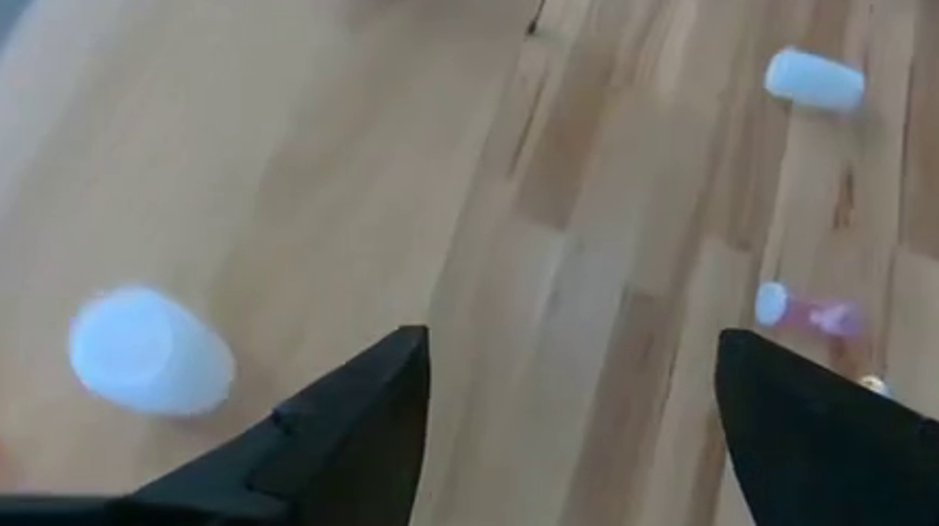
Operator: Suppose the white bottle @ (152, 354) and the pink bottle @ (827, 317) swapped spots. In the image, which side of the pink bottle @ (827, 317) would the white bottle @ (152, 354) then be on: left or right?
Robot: right
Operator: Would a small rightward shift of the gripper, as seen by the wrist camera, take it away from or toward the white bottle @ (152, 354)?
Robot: away from
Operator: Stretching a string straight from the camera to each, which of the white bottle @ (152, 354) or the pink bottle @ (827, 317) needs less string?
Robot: the white bottle
